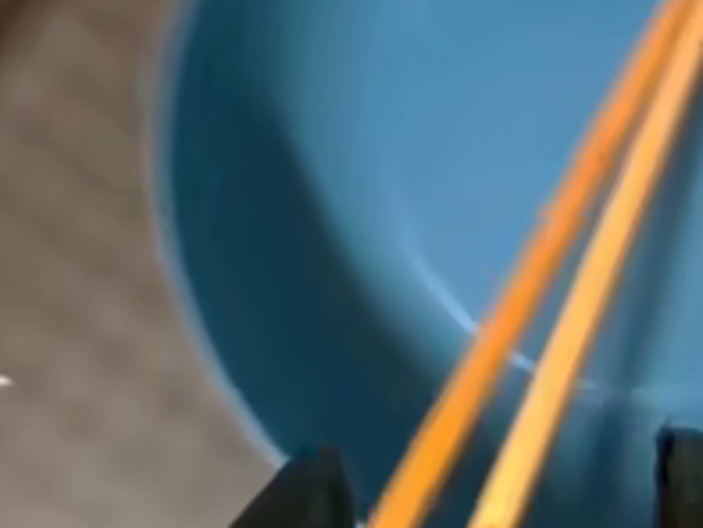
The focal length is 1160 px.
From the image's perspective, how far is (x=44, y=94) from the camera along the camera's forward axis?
315 mm

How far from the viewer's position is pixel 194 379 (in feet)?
0.965

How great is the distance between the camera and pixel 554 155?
275 millimetres

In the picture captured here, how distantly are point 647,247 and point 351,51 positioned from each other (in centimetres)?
8.6

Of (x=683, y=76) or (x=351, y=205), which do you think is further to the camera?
(x=351, y=205)

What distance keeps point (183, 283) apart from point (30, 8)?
0.381ft

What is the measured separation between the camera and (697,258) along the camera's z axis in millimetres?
265

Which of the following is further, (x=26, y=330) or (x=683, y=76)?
(x=26, y=330)

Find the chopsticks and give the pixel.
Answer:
(601, 233)

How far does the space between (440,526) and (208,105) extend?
0.103m

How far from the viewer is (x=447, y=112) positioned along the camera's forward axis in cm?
28.2

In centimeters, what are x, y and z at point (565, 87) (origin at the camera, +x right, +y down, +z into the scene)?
(5.2, -4.3, 27.6)

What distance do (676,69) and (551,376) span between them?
0.248 feet

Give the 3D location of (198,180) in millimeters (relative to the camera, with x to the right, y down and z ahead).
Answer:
(-32, -19, 256)

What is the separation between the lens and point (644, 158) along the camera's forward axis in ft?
0.797

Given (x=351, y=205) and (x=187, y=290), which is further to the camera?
(x=351, y=205)

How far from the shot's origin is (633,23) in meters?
0.274

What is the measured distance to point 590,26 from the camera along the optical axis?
27.6cm
